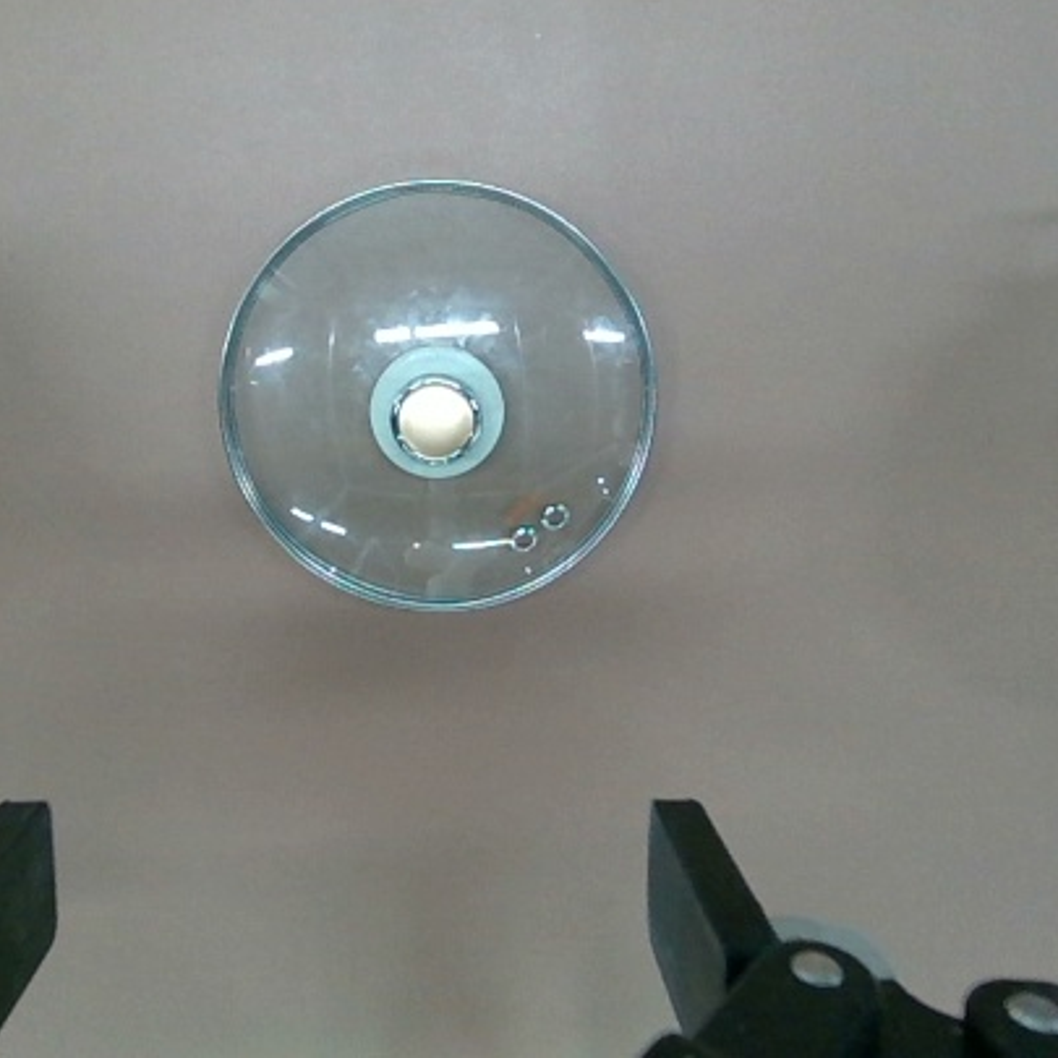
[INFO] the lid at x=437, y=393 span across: 239 millimetres
